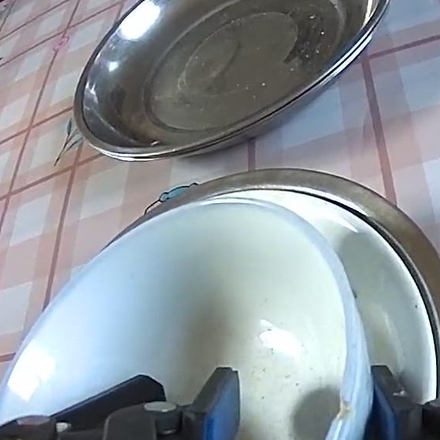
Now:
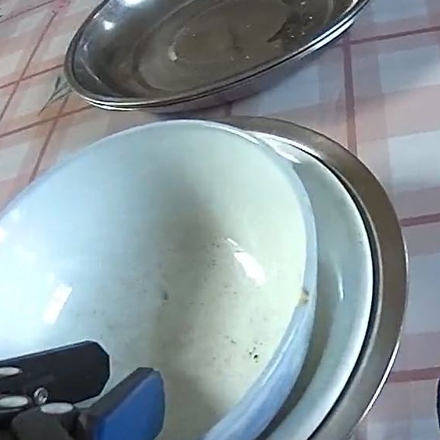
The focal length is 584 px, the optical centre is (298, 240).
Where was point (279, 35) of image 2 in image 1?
[293, 56]
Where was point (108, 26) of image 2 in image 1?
[112, 67]
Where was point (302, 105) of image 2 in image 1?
[327, 134]
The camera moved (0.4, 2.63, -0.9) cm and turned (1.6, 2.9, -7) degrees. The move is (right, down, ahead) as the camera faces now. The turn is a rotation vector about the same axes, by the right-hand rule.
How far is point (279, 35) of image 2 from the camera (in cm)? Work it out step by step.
Match in image 1: (293, 56)
Lens distortion: too large to triangulate
Estimated depth ≈ 34.0 cm
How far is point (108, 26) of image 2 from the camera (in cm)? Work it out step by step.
Match in image 1: (112, 67)
Lens distortion: too large to triangulate
Estimated depth ≈ 37.9 cm
